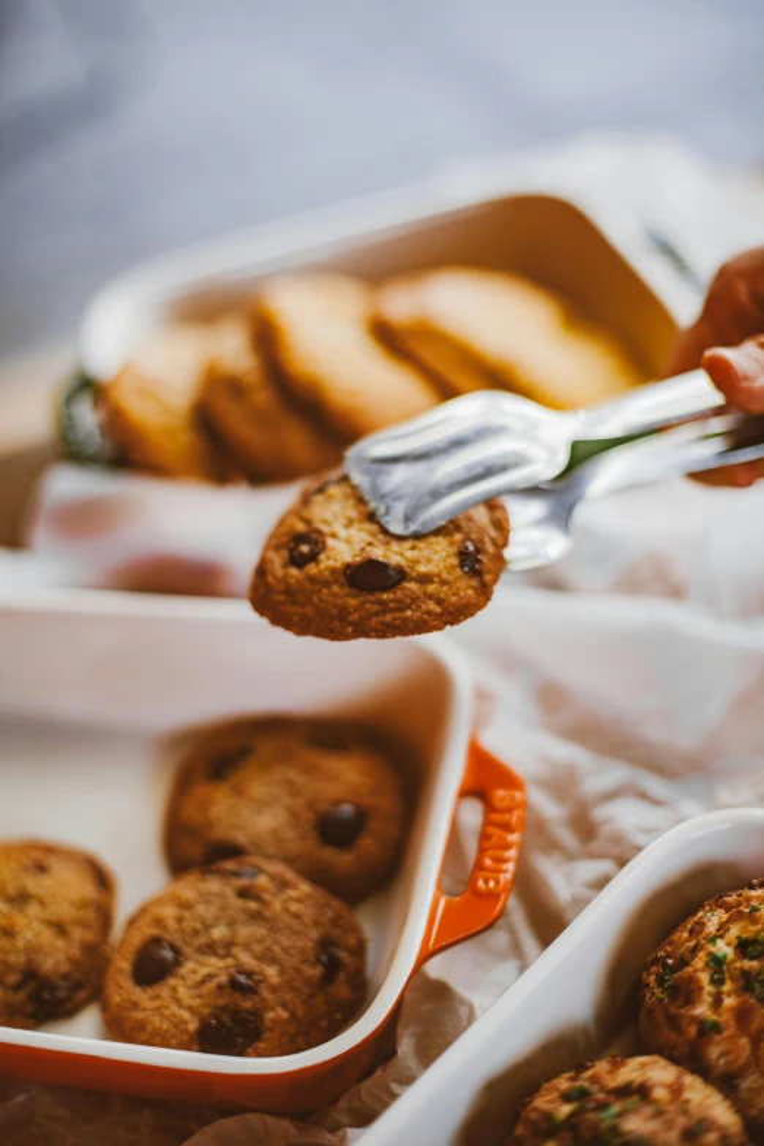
Longest visible extent of the baked pastry near x=502, y=337 (centimetres)?
Answer:
9.5 cm
Okay, the ceramic dish handle versus the baked pastry near x=502, y=337: which one's closer to the camera?
Answer:
the ceramic dish handle
Give the depth of the white rectangular dish near x=218, y=281 relative to the camera. Report lengths in centimetres.
Answer:
54.5 cm
How far apart are the ceramic dish handle near x=488, y=855 and the baked pastry near x=502, y=337 in real space, point to point (centimetres)?
Answer:
18.9 cm
